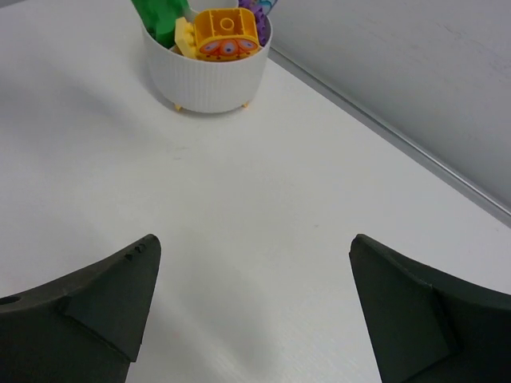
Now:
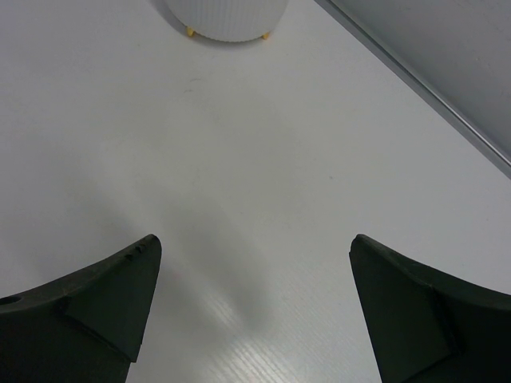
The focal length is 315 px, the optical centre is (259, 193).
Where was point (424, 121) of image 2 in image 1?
[397, 165]
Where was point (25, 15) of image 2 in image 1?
[34, 107]
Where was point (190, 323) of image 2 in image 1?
[191, 382]
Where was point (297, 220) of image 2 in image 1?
[288, 269]
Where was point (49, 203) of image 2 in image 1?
[53, 273]
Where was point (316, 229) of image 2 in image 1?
[307, 276]
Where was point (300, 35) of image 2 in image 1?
[276, 100]
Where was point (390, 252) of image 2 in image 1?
on the gripper
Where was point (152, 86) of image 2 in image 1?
[146, 158]
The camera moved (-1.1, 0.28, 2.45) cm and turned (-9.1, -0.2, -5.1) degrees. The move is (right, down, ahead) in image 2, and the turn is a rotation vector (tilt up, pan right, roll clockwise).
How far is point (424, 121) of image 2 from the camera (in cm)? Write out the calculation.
Same point in image 1: (397, 165)
Lens distortion: small
With the camera's turn undone = (397, 165) rotated by (9.1, 0.2, 5.1) degrees = (406, 126)
Disparity in x = 406 - 424 = -18 px
Pixels from centre = 406 - 259 = 147 px
Depth = (focal length * move right - pixels from centre * move ahead) / disparity = (315 * (-1.1) - 147 * 2.45) / (-18) = (-346.5 - 360.15) / (-18) = -706.65 / (-18) = 39.3 cm
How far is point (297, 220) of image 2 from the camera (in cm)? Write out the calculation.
Same point in image 1: (288, 269)
Lens distortion: small
With the camera's turn undone = (288, 269) rotated by (9.1, 0.2, 5.1) degrees = (284, 220)
Disparity in x = 284 - 297 = -13 px
Pixels from centre = 284 - 259 = 25 px
Depth = (focal length * move right - pixels from centre * move ahead) / disparity = (315 * (-1.1) - 25 * 2.45) / (-13) = (-346.5 - 61.25) / (-13) = -407.75 / (-13) = 31.4 cm
